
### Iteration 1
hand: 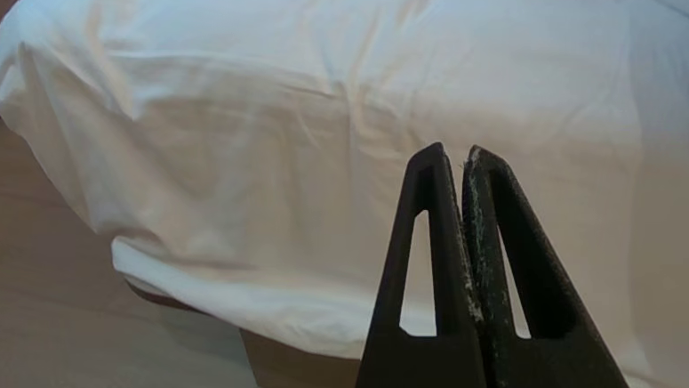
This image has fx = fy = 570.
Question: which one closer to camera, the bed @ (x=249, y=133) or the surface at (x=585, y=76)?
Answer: surface at (x=585, y=76)

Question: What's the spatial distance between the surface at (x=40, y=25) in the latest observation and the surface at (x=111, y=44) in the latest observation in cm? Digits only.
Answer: 6.8

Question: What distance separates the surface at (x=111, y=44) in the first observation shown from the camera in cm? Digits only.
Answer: 50.3


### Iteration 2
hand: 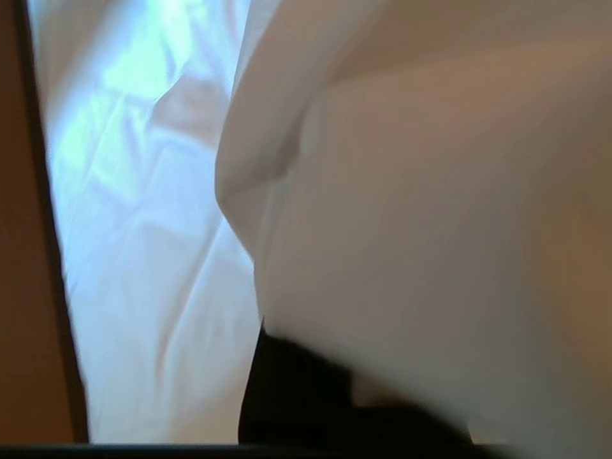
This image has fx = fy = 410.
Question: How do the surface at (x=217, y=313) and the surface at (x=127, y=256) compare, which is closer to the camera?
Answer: surface at (x=217, y=313)

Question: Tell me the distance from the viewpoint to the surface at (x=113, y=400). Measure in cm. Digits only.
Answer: 41.2

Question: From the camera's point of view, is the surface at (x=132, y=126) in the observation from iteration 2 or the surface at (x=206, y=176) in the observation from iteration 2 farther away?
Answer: surface at (x=132, y=126) in the observation from iteration 2

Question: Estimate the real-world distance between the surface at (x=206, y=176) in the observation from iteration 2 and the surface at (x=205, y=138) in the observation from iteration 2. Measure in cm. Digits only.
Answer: 3.9

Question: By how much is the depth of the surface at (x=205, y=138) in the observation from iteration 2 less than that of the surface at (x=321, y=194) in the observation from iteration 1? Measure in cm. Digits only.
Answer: 7.5

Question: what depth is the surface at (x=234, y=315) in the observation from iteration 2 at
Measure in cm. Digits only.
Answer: 35.6

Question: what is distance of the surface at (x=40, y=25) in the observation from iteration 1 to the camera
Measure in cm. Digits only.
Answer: 51.8

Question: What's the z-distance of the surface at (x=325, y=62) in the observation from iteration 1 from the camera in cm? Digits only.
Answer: 43.3

